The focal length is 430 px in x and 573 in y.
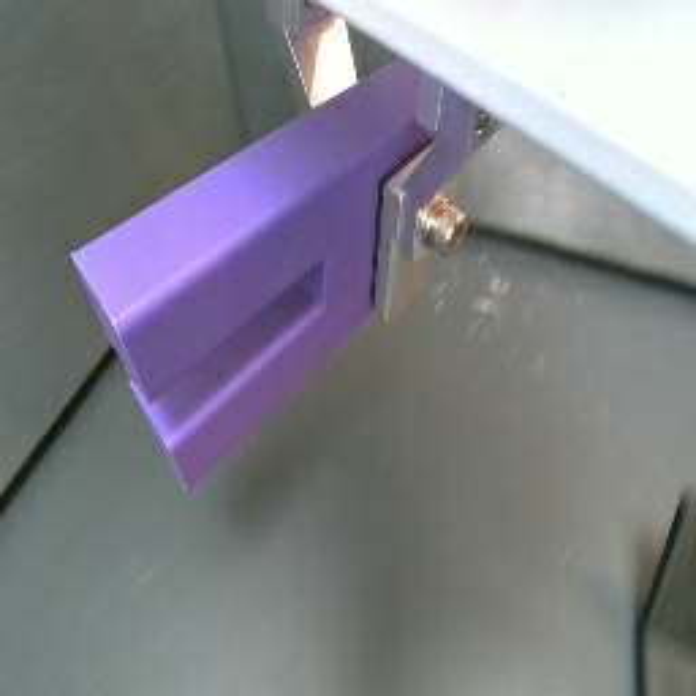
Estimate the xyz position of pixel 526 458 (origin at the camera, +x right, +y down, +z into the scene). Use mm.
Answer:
(83, 36, 189)

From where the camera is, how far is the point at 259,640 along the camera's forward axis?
6.16 inches

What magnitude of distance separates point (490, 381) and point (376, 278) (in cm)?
9.0

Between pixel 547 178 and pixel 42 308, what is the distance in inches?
10.54

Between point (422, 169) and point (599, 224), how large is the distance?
0.525 ft

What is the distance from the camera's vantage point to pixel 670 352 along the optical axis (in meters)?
0.215

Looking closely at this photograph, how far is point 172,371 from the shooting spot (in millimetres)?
102

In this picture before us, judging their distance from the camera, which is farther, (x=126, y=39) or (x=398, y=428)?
(x=126, y=39)

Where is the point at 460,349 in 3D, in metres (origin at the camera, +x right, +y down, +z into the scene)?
(0.062, -0.001, 0.219)

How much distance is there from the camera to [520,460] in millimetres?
188

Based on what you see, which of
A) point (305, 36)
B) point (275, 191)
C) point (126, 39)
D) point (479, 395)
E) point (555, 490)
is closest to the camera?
point (275, 191)

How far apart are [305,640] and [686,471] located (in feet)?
0.559

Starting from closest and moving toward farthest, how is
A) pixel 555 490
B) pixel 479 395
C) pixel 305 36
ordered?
pixel 305 36, pixel 555 490, pixel 479 395

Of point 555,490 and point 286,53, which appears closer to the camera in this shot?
point 286,53

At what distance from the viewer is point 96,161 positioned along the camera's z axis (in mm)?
224

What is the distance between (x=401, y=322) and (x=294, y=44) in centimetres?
11.5

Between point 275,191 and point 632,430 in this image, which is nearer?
point 275,191

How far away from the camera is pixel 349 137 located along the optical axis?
122 mm

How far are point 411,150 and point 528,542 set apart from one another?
0.124 m

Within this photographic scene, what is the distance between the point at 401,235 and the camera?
13.5 cm

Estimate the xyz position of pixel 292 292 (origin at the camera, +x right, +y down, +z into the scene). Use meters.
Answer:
(-0.015, -0.014, 0.138)

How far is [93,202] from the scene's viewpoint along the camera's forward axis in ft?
0.724

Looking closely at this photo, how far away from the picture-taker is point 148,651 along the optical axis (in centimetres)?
15.6
